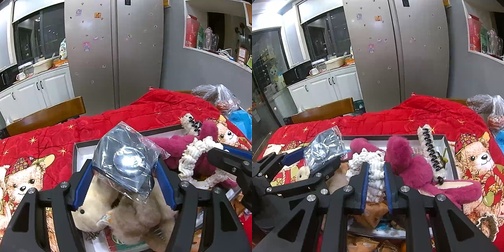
Question: Not the pixel distance, the real one: how far is the red bear-print quilt at (31, 155) from the white tray at (81, 153) in cm? Leave out the unit.
Answer: 15.9

Question: Not the pixel distance, the real one: how far is the beige plush animal at (128, 218) from the wooden chair at (46, 116) in cm? Leave out the unit.
Answer: 48.1

Question: Not the pixel distance, the real one: how far is the point at (193, 166) from the point at (166, 186) in cm? Leave out the unit.
Answer: 5.2

